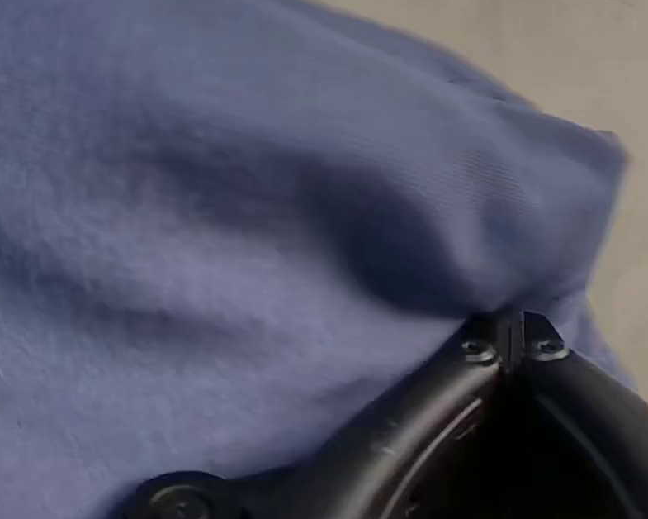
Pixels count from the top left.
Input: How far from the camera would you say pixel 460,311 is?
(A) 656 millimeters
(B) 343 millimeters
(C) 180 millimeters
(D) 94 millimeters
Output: (D) 94 millimeters
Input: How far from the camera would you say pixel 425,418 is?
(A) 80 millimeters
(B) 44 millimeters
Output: (A) 80 millimeters
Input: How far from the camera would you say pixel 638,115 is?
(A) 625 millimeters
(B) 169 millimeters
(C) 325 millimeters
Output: (B) 169 millimeters
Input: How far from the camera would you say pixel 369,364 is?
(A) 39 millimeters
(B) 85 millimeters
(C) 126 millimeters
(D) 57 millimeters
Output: (B) 85 millimeters
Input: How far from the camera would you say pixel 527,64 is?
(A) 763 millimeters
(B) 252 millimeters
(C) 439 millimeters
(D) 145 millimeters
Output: (D) 145 millimeters
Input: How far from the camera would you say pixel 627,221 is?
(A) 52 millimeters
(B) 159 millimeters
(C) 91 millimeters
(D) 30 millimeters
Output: (B) 159 millimeters
